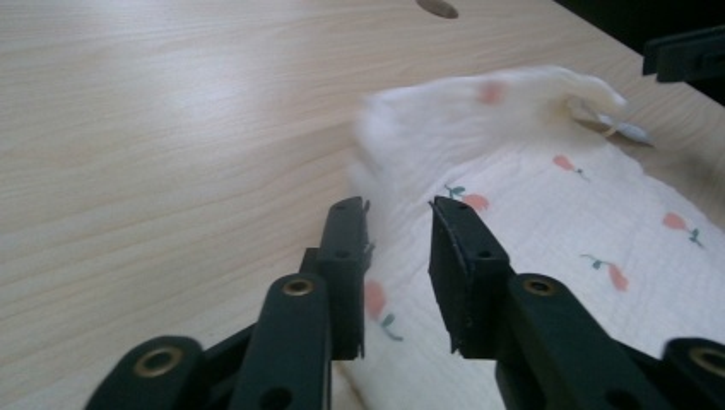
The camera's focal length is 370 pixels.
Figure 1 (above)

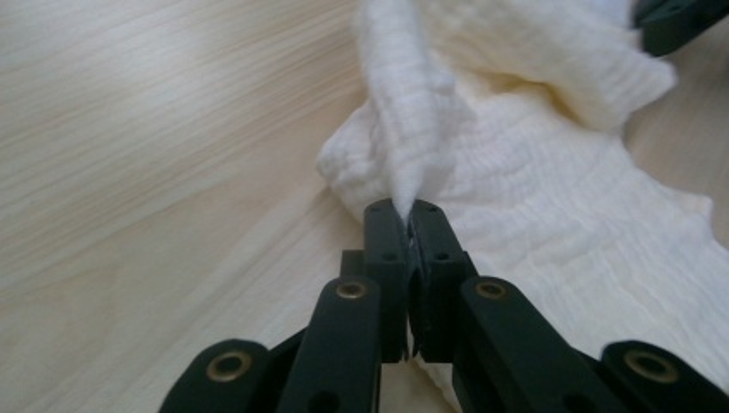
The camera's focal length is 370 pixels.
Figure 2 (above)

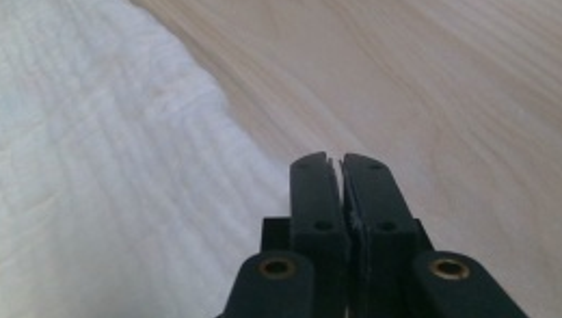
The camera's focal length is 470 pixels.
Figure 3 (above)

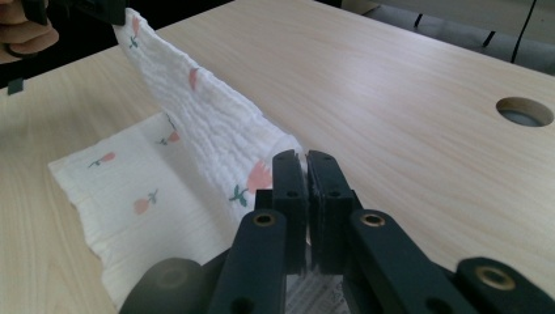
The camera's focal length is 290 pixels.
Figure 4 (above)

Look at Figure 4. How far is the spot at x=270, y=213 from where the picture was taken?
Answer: Close to 7.2 cm.
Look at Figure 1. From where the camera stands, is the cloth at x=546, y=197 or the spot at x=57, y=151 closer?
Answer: The spot at x=57, y=151 is closer.
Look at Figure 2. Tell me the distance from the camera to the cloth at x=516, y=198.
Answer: 15.6 cm, roughly.
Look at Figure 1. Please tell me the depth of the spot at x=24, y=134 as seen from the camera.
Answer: It's roughly 16.8 cm from the lens.
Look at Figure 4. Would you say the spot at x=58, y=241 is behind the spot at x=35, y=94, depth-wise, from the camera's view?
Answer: no
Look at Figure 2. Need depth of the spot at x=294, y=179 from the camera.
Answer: It's 15.2 cm away.
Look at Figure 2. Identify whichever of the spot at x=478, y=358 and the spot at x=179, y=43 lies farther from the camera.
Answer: It's the spot at x=179, y=43.
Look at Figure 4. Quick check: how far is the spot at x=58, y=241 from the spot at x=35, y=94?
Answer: Close to 30.9 cm.
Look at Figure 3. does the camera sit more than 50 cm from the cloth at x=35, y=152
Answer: no
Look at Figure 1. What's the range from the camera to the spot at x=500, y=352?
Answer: Estimated at 7.3 cm.
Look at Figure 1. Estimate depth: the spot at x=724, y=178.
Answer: I'd estimate 32.1 cm.
